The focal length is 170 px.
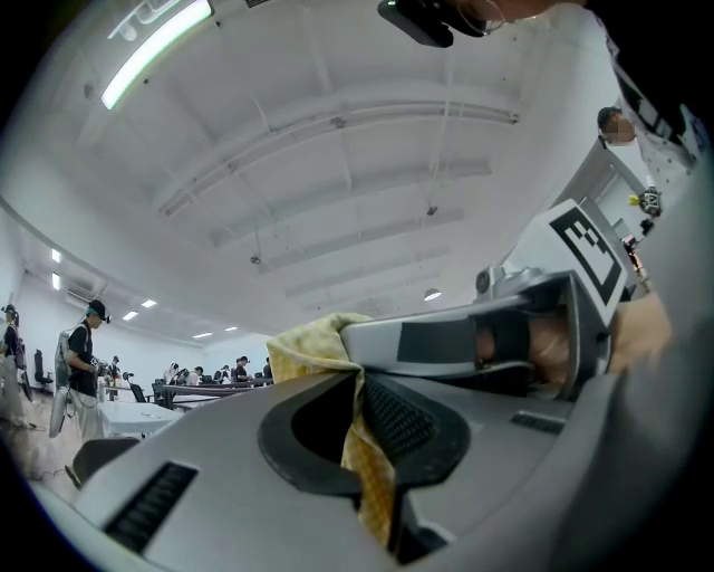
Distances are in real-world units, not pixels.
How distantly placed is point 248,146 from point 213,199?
3.840 ft

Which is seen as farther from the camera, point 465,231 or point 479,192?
point 465,231

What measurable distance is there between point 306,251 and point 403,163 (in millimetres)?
2810

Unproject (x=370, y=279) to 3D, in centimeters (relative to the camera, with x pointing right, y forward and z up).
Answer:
(54.8, 560.9, 20.0)

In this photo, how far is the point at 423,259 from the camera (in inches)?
203.42

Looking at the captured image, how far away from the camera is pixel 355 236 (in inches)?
152.70

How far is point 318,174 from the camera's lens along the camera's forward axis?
2.270m

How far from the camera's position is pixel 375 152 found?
2.097 metres

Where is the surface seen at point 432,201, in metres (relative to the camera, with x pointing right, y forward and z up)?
(1.684, 3.236, 1.827)

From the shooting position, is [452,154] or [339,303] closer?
[452,154]

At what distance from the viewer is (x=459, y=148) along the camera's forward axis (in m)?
2.091

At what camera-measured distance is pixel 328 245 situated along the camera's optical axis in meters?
3.926

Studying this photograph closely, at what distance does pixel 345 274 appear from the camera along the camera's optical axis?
5.251 m

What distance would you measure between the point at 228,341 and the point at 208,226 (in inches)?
196.74

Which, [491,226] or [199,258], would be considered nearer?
[199,258]

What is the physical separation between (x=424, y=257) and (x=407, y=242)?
106.8 centimetres

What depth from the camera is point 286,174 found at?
6.958 ft

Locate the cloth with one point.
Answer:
(307,343)
